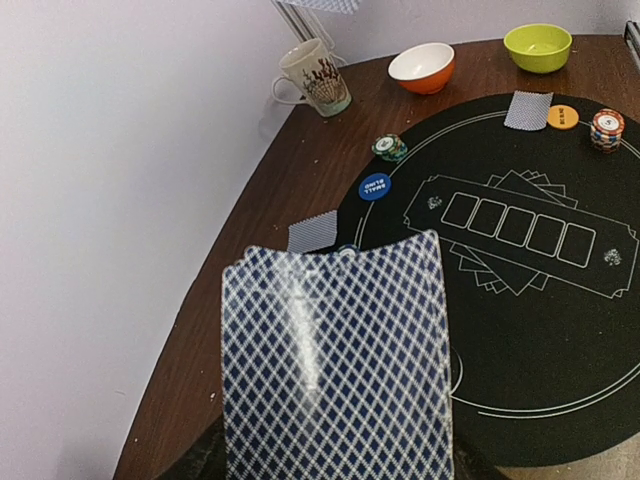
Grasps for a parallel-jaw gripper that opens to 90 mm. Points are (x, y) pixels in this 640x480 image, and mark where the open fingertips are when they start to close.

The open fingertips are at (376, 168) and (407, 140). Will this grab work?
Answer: Yes

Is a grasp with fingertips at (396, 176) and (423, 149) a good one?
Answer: No

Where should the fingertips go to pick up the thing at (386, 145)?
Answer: [[372, 163], [411, 143]]

